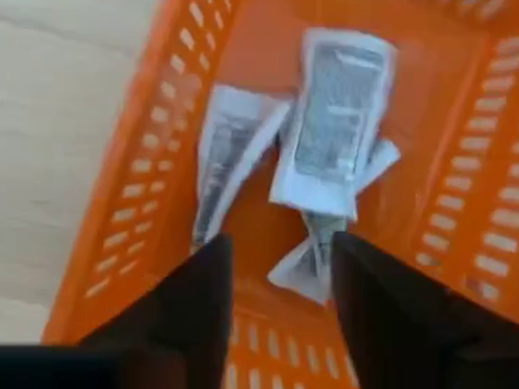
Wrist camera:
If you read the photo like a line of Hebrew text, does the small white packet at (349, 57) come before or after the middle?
Before
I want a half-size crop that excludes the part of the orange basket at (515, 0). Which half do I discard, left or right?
Right
